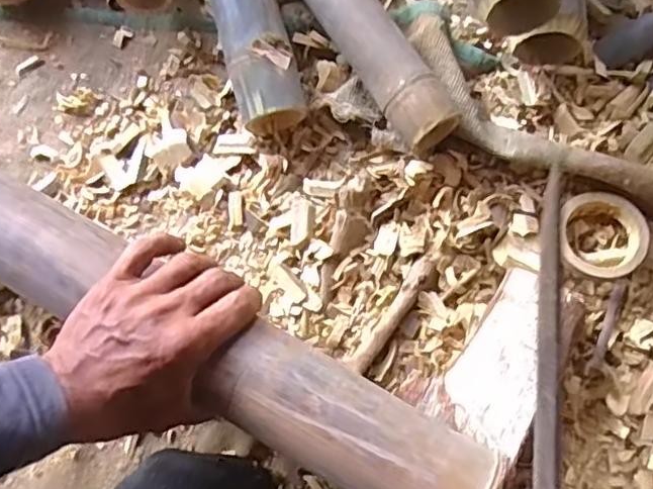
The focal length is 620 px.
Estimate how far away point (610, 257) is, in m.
0.506
